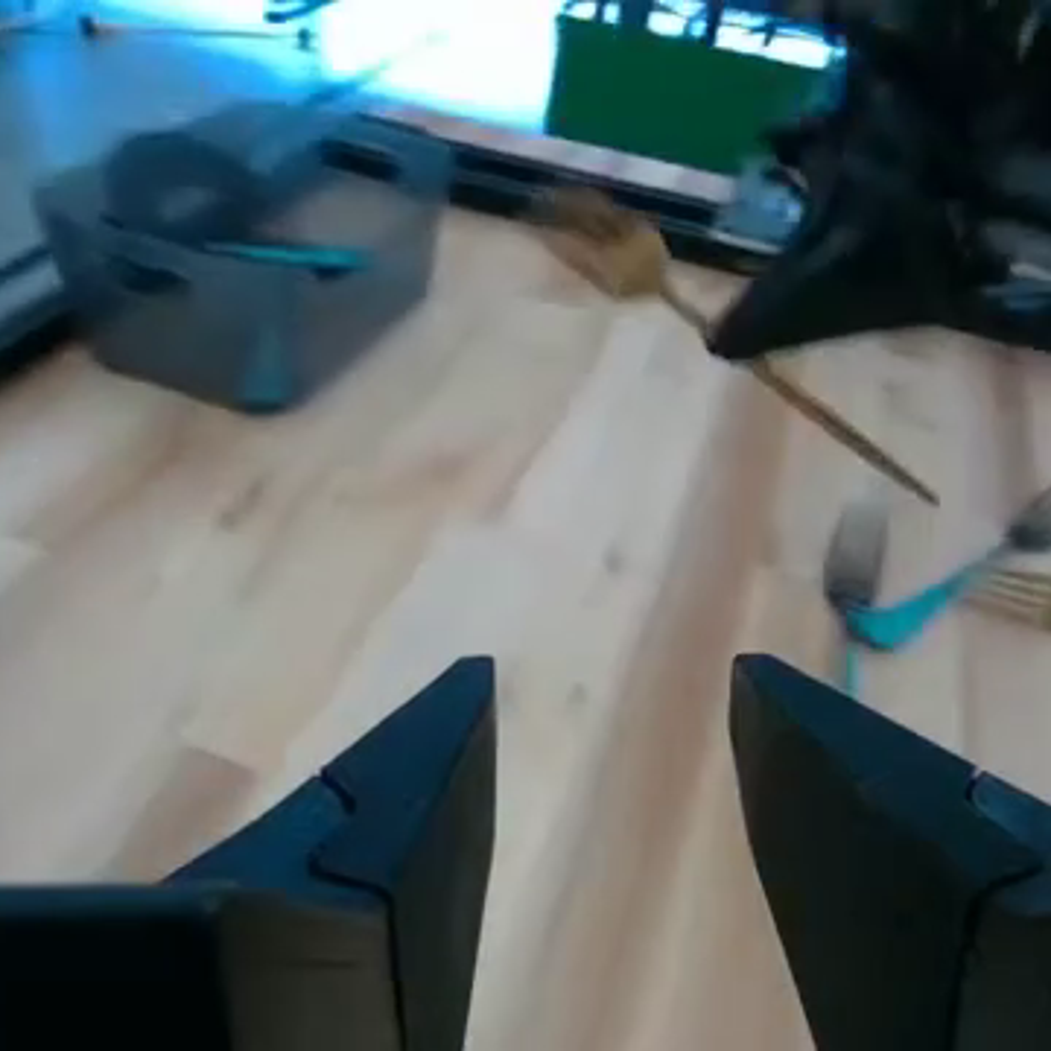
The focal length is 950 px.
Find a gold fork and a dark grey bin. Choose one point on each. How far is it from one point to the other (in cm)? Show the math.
Gold fork: at (1049, 599), depth ≈ 40.8 cm
Dark grey bin: at (237, 331), depth ≈ 42.1 cm
Difference in the image plane ≈ 37.5 cm
Depth difference = 42.1 - 40.8 = 1.3 cm
Straight-line distance = √(difference in the image plane² + depth difference²) = √(37.5² + 1.3²) = 37.5 cm
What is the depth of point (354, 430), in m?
0.448
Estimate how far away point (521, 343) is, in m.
0.531
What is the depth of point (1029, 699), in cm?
36.5
